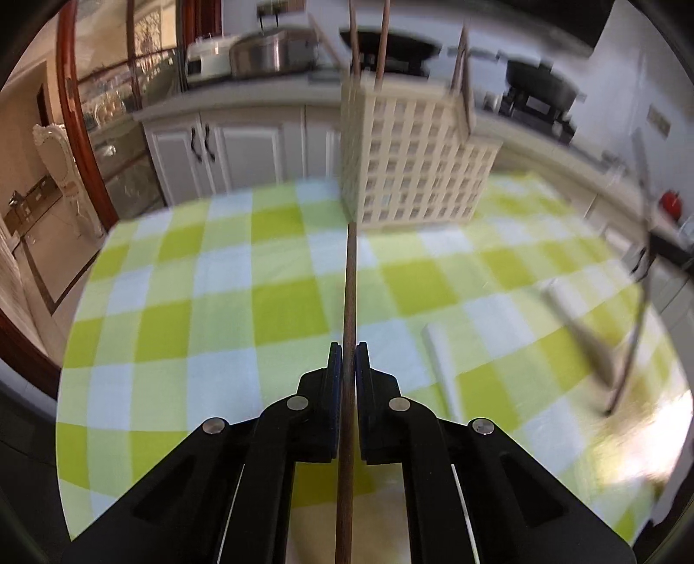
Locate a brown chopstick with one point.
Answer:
[349, 282]

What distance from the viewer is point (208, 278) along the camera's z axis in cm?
21.9

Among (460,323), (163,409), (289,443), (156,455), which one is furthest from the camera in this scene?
(460,323)

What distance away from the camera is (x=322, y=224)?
0.897ft

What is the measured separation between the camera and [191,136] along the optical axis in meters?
0.664

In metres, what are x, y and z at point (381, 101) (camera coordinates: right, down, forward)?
(0.024, -0.136, 0.161)

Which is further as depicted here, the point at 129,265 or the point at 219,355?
the point at 129,265

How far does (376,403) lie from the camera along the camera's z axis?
0.081 meters

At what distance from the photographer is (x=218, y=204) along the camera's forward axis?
11.65 inches

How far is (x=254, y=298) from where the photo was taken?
0.684ft

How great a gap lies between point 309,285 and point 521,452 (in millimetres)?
193

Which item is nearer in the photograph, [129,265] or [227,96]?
[129,265]

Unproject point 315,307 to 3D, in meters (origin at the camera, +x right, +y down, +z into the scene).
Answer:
(-0.026, 0.016, 0.206)

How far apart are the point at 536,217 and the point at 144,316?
0.511 m

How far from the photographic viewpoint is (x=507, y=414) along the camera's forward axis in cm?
15.1

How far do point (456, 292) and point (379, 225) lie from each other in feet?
0.324

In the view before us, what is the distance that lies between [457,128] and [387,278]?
0.148 meters

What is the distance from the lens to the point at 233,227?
26.7cm
